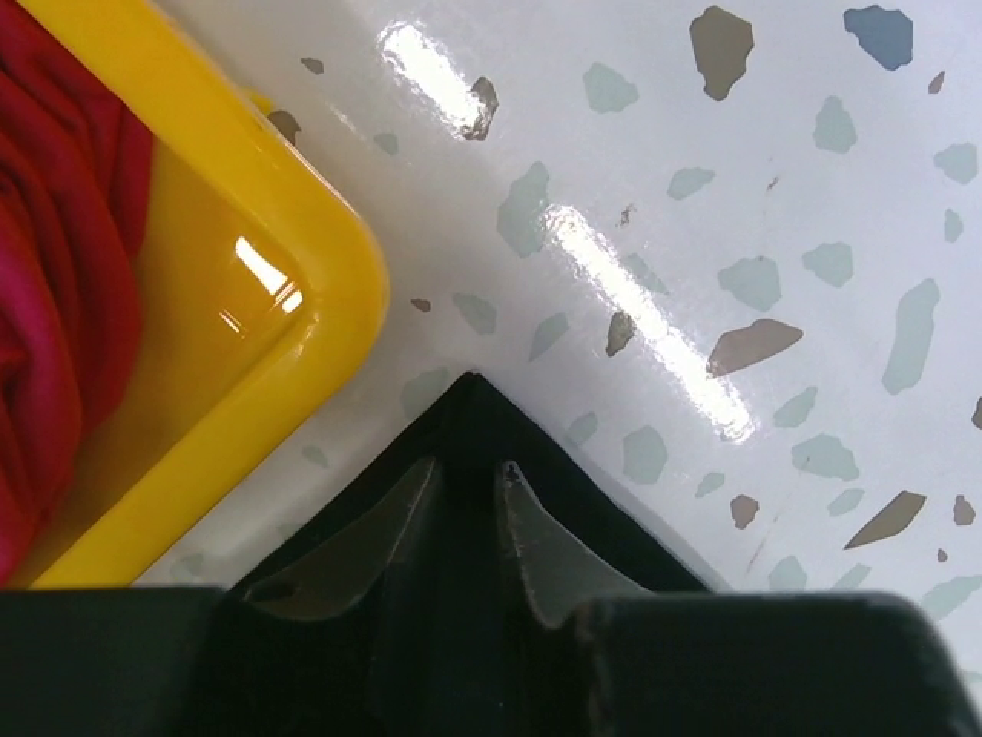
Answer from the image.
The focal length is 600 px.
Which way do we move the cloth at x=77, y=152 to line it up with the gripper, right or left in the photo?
Right.
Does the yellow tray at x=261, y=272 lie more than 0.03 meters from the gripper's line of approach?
Yes.
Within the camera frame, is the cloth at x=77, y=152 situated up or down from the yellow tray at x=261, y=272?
Up.
